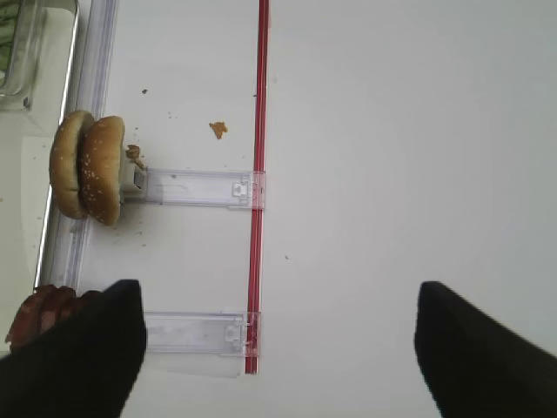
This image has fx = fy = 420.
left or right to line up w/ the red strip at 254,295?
left

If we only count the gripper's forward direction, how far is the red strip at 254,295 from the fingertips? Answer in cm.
23.6 centimeters

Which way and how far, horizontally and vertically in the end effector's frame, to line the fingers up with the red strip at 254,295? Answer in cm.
2.3 centimeters to the left, 15.8 centimeters down

